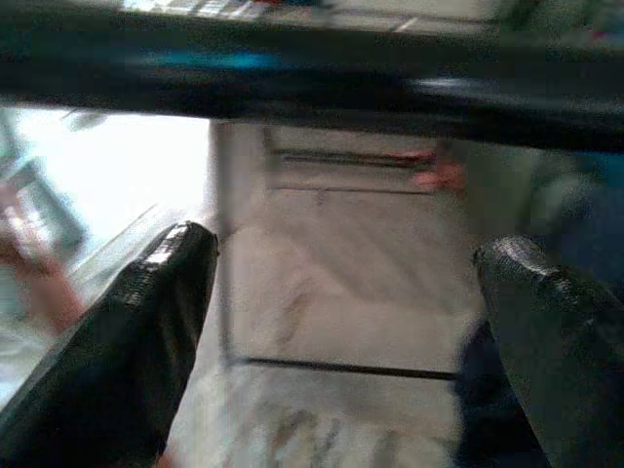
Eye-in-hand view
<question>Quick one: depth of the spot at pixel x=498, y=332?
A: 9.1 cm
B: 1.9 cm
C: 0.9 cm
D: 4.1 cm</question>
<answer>A: 9.1 cm</answer>
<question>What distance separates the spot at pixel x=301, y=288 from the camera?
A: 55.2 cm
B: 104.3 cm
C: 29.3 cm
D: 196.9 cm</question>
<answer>B: 104.3 cm</answer>
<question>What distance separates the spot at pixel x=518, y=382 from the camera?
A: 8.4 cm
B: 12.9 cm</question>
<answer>A: 8.4 cm</answer>
